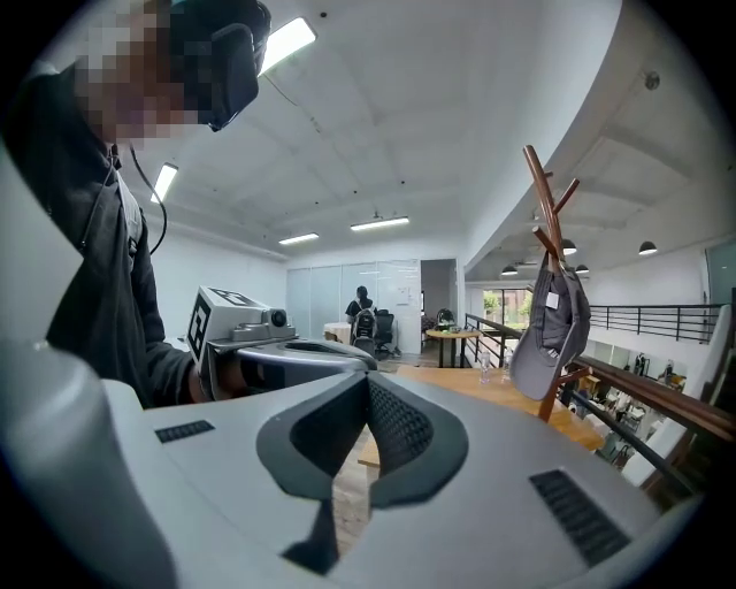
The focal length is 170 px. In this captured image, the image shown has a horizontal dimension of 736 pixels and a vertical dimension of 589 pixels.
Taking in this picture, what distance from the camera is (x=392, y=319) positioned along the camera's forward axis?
154.39 inches

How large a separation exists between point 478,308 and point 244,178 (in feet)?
23.599

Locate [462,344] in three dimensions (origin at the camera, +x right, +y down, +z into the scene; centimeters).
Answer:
(168.8, 95.1, 285.2)

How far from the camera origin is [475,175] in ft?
7.027

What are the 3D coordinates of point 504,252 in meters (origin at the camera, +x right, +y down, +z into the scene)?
(4.227, -1.227, 4.597)

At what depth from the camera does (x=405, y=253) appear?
13.644ft

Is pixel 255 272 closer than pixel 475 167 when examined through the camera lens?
No

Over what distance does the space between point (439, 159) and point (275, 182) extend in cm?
308.6

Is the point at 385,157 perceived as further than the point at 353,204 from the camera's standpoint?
No

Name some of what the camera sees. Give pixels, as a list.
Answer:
- cap [551,328]
- stand [545,206]

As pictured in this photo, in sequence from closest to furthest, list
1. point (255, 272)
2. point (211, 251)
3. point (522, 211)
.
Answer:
point (522, 211), point (211, 251), point (255, 272)

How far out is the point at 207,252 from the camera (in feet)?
11.190

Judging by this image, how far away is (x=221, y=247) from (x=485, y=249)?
19.308ft

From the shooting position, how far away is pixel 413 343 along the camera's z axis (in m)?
3.997

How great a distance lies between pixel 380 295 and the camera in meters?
4.328

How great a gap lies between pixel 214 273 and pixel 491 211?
573.8 centimetres

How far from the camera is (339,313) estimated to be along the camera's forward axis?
4666 millimetres

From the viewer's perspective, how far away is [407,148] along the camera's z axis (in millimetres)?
2228
